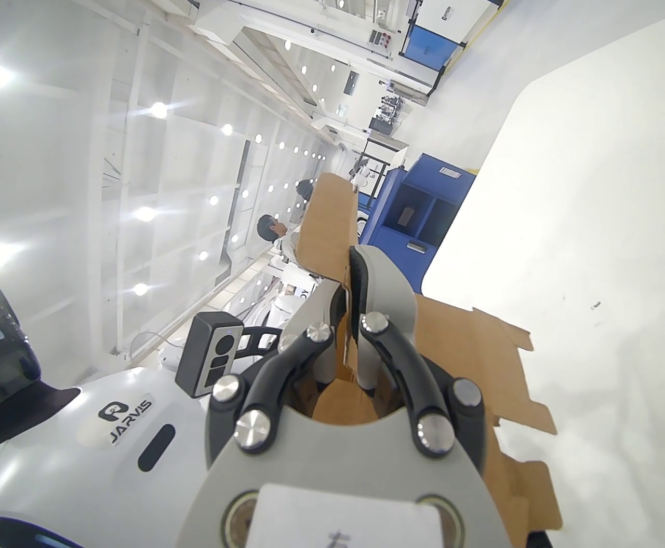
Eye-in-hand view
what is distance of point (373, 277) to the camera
103 mm.
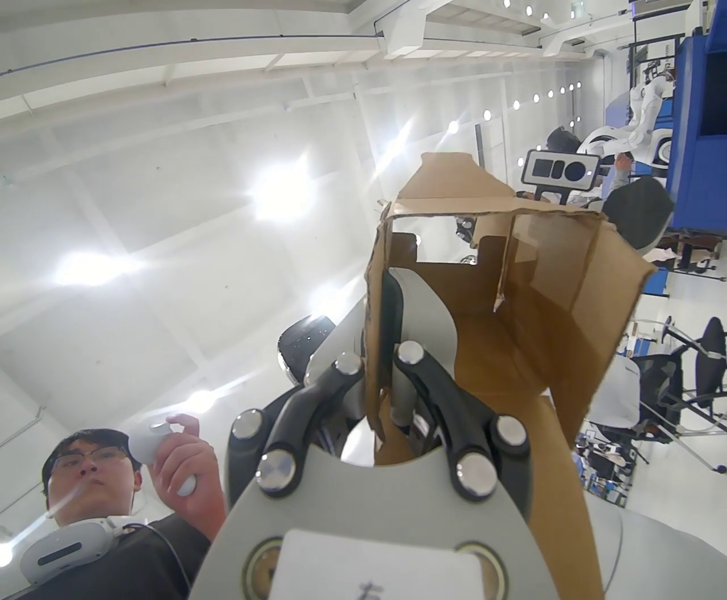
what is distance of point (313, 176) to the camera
3967 mm.
